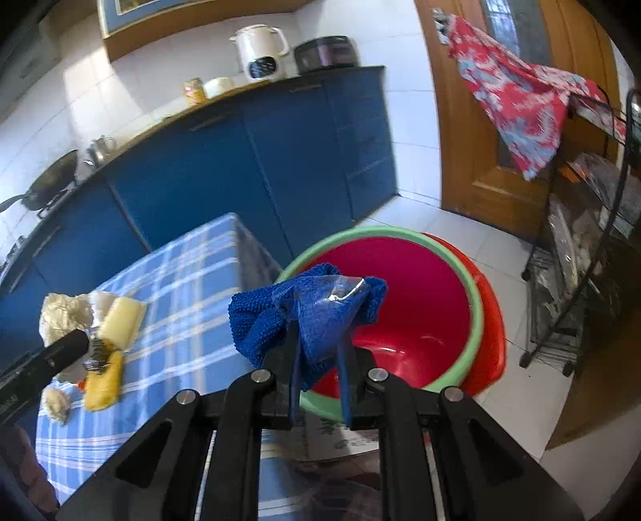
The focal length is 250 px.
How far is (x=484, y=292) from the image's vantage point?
26.3cm

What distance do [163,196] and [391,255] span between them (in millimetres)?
669

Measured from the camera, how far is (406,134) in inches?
43.12

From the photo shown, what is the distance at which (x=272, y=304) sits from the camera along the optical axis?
125mm

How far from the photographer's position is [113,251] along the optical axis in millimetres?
563

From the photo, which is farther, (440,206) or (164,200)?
(440,206)

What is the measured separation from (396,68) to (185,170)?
104.3 cm

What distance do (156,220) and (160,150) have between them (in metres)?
0.22

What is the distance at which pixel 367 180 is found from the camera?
117.7cm

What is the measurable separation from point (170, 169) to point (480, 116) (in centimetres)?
116.7

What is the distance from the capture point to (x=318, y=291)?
10.8 cm

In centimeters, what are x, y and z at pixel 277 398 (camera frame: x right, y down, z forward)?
(-1.3, 4.1, 6.7)

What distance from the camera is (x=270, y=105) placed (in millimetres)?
711

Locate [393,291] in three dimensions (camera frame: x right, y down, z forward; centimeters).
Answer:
(11.5, 4.0, 36.7)

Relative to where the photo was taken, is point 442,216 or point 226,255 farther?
point 442,216

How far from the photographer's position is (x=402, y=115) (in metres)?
1.03

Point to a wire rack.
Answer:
(581, 260)

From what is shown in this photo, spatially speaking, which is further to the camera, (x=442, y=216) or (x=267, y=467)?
(x=442, y=216)
